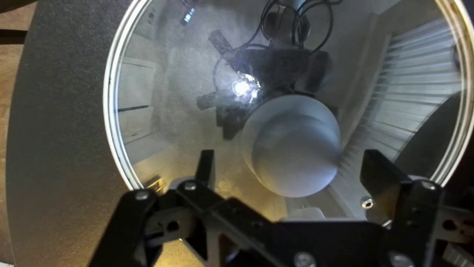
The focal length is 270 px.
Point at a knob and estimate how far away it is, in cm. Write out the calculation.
Pixel: (293, 148)
Edges: (261, 105), (326, 185)
Size in the image = √((326 − 261)² + (185 − 105)²) = 103 px
True size ≈ 5.9 cm
Depth = focal length × true size ÷ size in the image = 270 × 5.9 ÷ 103 = 15.5 cm
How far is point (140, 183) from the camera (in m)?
0.22
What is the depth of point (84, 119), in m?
0.21
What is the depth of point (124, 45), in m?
0.19
